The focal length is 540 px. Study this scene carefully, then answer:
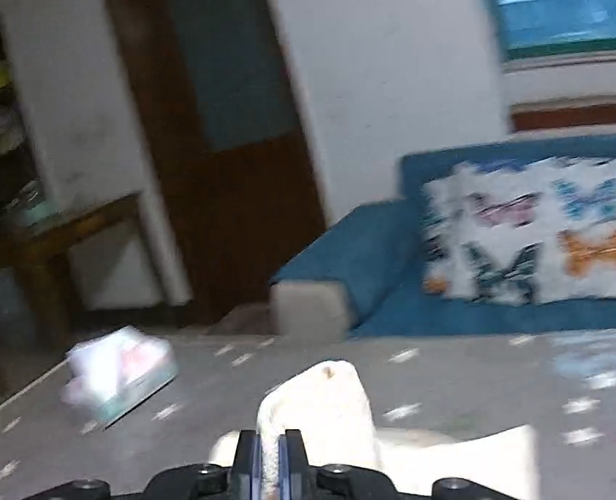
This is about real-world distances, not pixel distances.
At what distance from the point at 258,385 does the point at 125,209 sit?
83.43 inches

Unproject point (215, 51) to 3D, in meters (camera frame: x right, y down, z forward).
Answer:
(-0.429, -0.967, 2.449)

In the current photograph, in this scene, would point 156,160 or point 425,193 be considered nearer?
point 425,193

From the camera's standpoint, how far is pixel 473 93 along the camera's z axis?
1.846m

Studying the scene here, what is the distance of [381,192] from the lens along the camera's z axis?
6.875 feet

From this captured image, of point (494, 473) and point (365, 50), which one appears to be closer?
point (494, 473)

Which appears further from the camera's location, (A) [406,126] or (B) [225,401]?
(A) [406,126]

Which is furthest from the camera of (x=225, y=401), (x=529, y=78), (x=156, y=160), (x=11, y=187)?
(x=11, y=187)

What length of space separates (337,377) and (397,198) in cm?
194.9

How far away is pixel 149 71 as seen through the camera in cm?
243.4

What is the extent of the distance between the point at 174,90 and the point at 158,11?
43.4 cm

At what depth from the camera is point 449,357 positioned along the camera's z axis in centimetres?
55.5

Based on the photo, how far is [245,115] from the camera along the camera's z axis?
2.494m

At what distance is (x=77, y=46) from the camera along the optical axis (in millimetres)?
2442

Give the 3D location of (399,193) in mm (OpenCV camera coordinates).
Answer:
(330, -205, 1907)

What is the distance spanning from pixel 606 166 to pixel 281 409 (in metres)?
1.589

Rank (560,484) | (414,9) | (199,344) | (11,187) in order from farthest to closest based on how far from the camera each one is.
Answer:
1. (11,187)
2. (414,9)
3. (199,344)
4. (560,484)

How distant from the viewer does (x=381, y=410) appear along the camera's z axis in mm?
491

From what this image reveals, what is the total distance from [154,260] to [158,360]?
6.993 feet

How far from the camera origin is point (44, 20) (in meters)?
2.455

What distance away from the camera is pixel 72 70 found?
251.0 cm

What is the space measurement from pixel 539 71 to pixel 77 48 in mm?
2205

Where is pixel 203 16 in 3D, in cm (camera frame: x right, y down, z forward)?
(-48.5, -114.7, 240.3)
